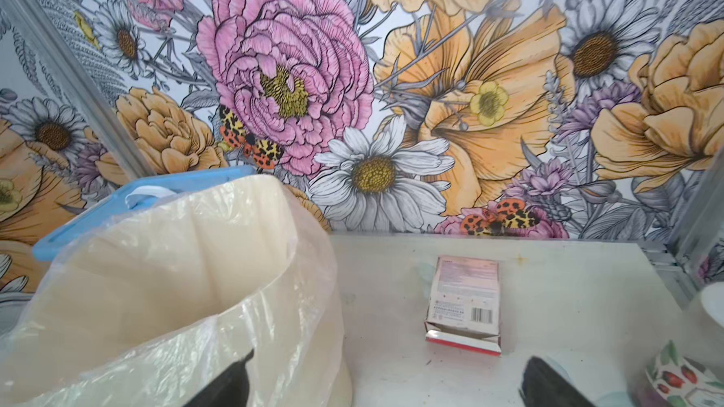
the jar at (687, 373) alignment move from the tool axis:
Right by 28 cm, down by 14 cm.
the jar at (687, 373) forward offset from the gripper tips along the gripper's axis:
10 cm.
